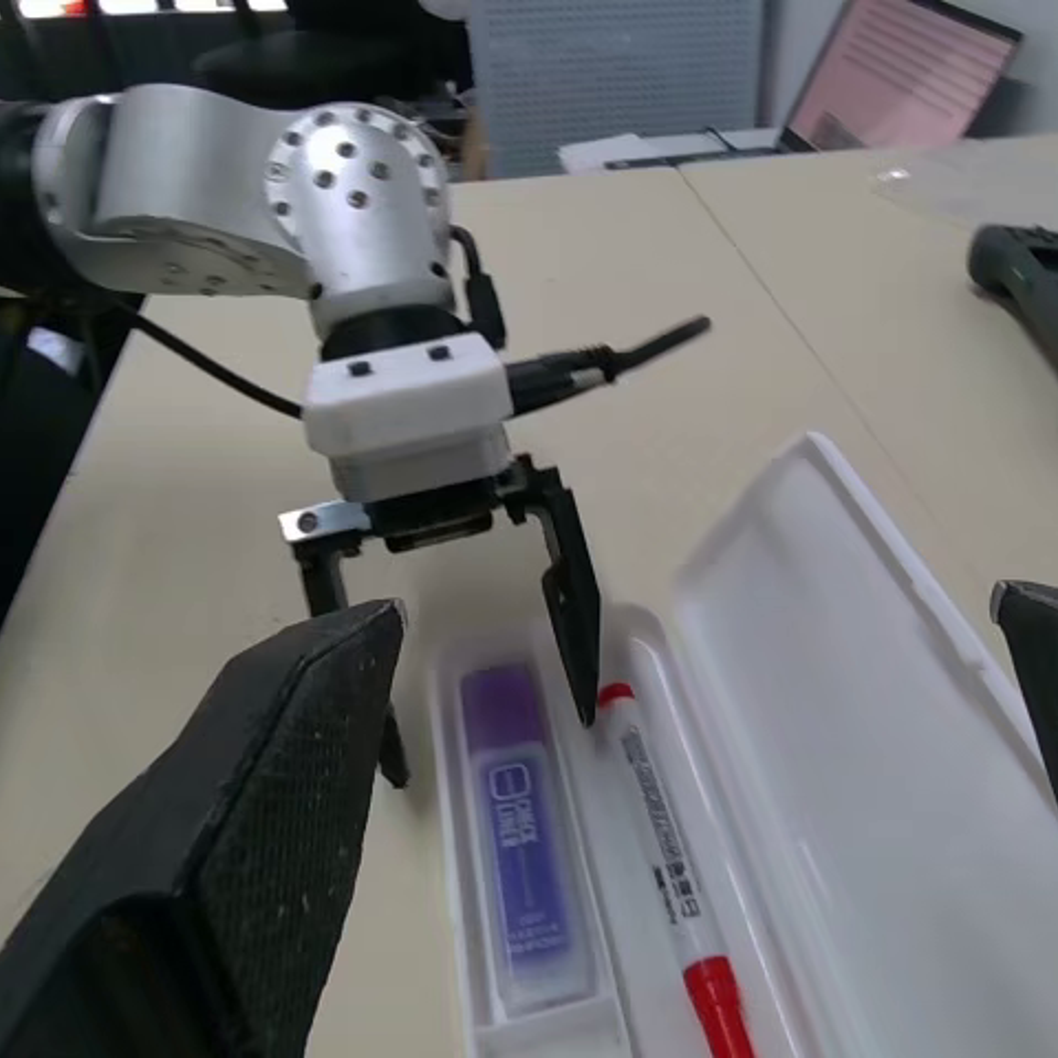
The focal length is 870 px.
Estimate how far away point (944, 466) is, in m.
0.42
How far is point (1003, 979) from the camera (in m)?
0.18
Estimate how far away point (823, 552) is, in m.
0.27
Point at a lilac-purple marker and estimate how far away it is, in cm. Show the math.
Location: (525, 838)
Endpoints: (499, 669), (547, 1003)
Size in pixels = sqrt((547 - 499)**2 + (1003 - 669)**2) = 337 px
Actual size ~ 10.8 cm
Distance = focal length * actual size / size in pixels = 870 * 10.8 / 337 = 27.9 cm
